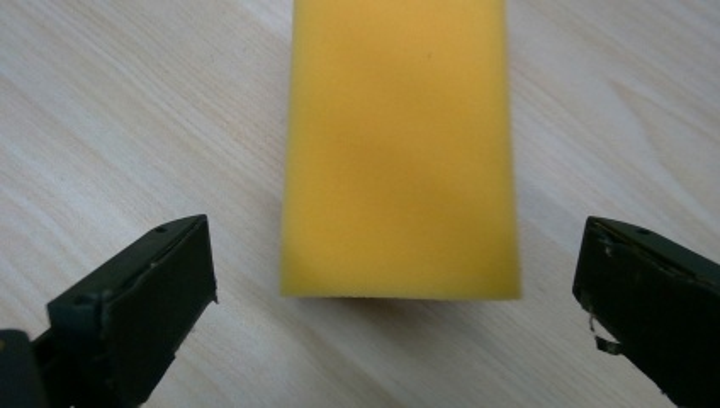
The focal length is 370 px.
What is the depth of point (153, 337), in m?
0.066
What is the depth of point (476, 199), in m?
0.103
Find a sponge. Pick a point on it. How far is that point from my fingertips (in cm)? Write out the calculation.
Where the fingertips would meet: at (388, 225), depth ≈ 11.2 cm
Sponge: at (399, 143), depth ≈ 10.6 cm
Ahead = object depth - fingertip depth = 10.6 - 11.2 = -0.6 cm
Right of the fingertips ≈ 0.3 cm
Down from the fingertips ≈ -2.4 cm
Straight-line distance = √(ahead² + right² + down²) = √((-0.6)² + 0.3² + (-2.4)²) = 2.5 cm
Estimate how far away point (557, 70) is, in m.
0.146
